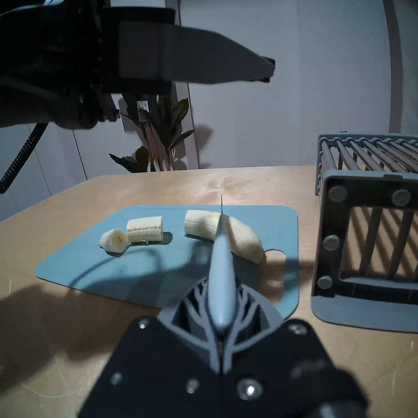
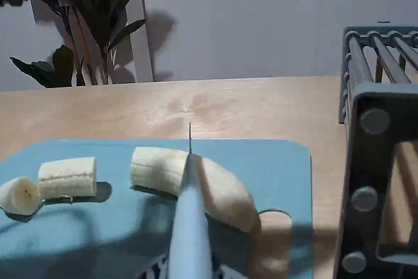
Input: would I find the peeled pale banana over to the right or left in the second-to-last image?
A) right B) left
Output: B
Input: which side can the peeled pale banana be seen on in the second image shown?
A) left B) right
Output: A
